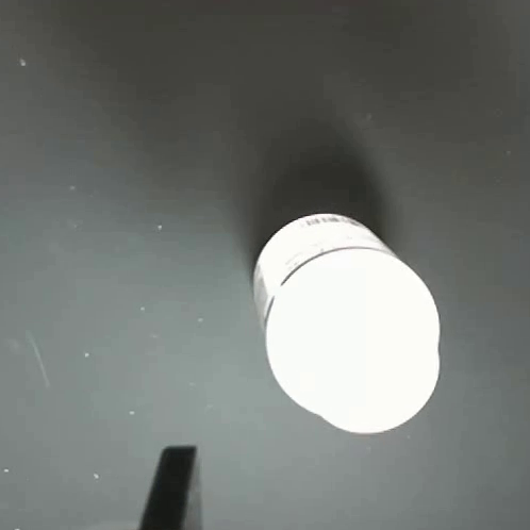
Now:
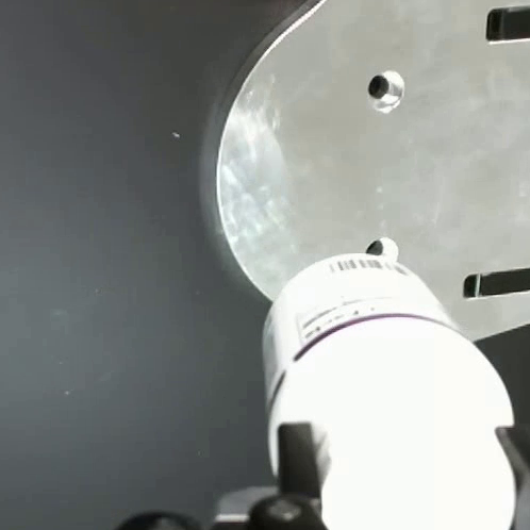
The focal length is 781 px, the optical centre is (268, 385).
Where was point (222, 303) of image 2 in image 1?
out of view
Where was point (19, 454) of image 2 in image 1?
out of view
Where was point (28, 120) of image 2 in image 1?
out of view
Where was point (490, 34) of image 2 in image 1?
out of view
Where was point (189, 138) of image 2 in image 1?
out of view
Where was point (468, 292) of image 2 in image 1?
out of view
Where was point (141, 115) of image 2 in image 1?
out of view
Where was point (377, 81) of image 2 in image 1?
out of view
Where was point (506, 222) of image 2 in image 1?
out of view
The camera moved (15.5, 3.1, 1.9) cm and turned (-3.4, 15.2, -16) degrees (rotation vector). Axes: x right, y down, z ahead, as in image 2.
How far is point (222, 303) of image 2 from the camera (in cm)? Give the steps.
In image 1: out of view, so can't triangulate
Estimated depth ~ 37.2 cm
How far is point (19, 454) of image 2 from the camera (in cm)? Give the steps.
In image 1: out of view, so can't triangulate
Estimated depth ~ 38.8 cm
